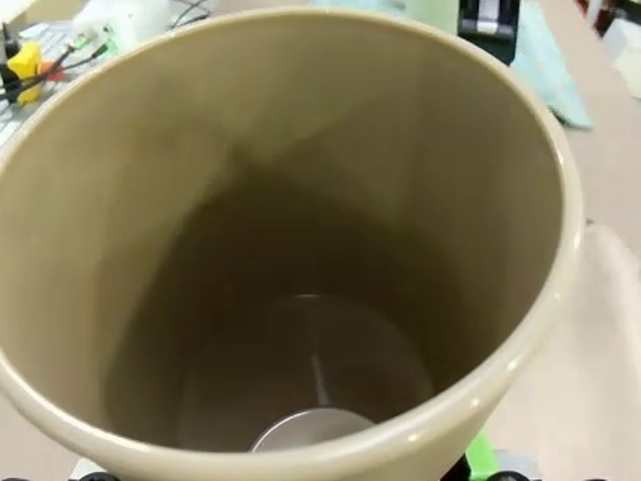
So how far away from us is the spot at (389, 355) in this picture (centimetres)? 15.7 centimetres.
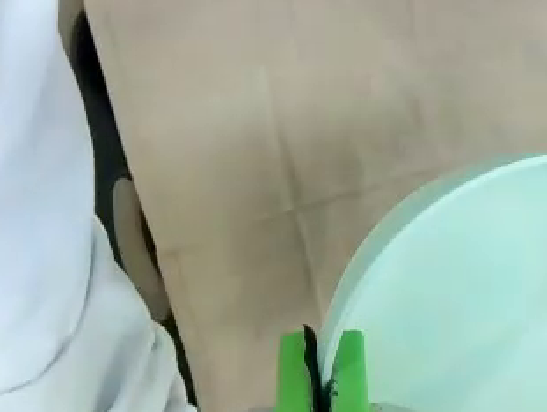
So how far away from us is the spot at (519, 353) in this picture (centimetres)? 18.3 centimetres.
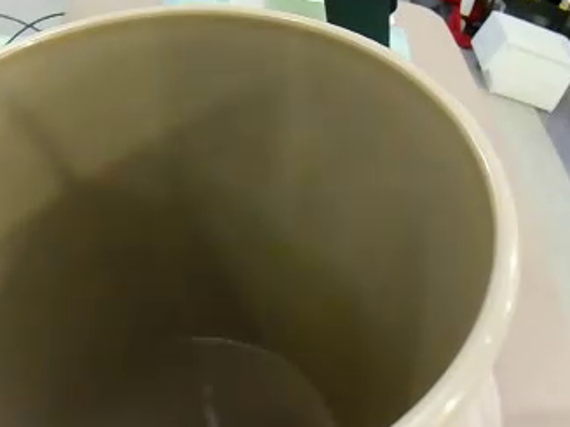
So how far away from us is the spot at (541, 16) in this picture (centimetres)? 279.8 centimetres.
